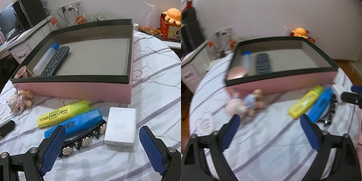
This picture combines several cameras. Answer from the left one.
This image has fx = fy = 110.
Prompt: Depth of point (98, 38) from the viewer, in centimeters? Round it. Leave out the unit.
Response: 32

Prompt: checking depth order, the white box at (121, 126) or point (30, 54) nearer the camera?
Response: white box at (121, 126)

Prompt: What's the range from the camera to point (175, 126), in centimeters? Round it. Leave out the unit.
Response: 12

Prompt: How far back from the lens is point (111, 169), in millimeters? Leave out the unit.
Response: 115

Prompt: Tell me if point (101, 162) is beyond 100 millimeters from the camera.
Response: Yes

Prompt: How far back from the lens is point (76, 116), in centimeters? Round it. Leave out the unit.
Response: 17

